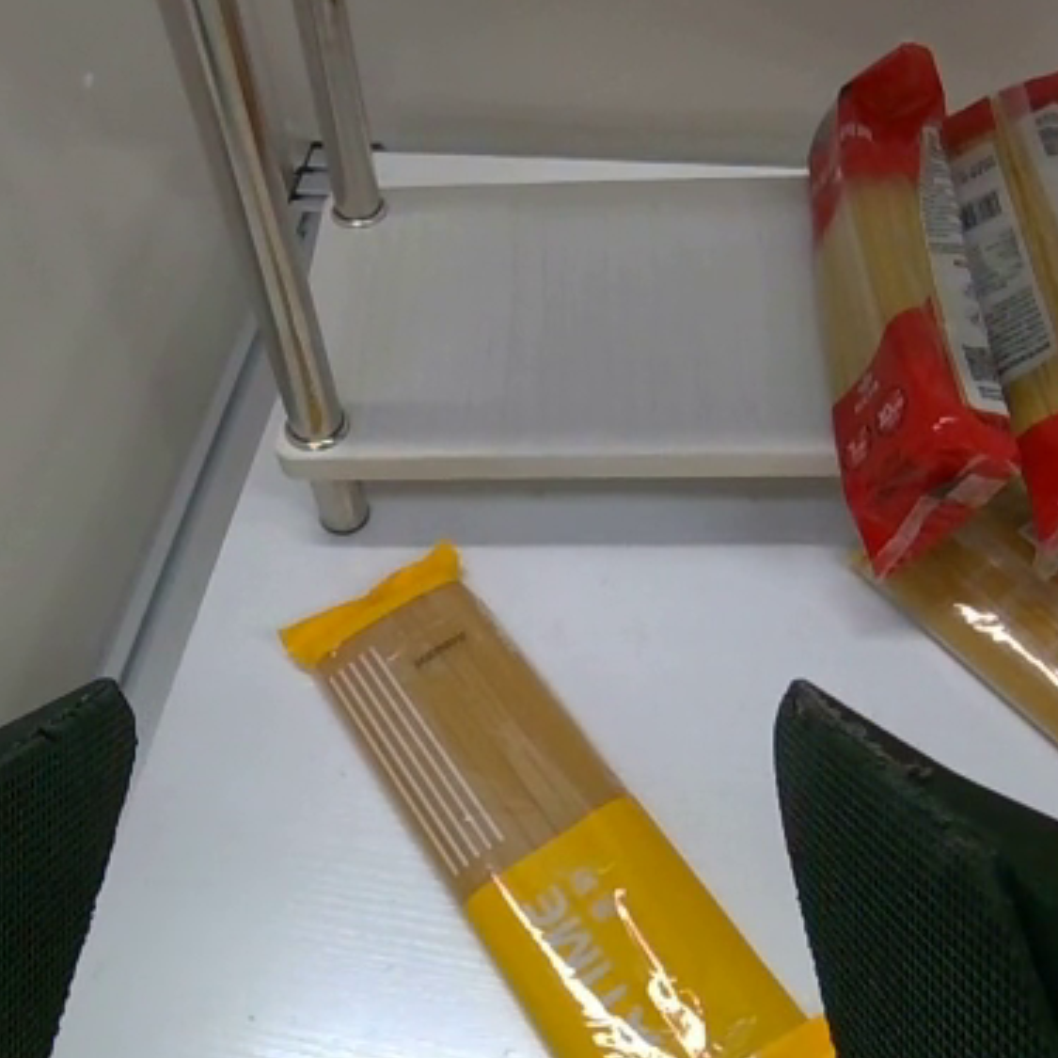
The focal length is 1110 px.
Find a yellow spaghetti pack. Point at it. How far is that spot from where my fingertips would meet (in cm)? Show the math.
Where the fingertips would meet: at (445, 696), depth ≈ 14.9 cm
Yellow spaghetti pack: at (670, 1025), depth ≈ 39.1 cm
Forward = object depth - fingertip depth = 39.1 - 14.9 = 24.2 cm
Right of the fingertips ≈ 7.0 cm
Down from the fingertips ≈ 14.4 cm
Distance = √(forward² + right² + down²) = √(24.2² + 7.0² + 14.4²) = 29.0 cm
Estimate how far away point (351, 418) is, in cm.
51.1
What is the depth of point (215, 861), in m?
0.464
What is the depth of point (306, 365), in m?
0.473
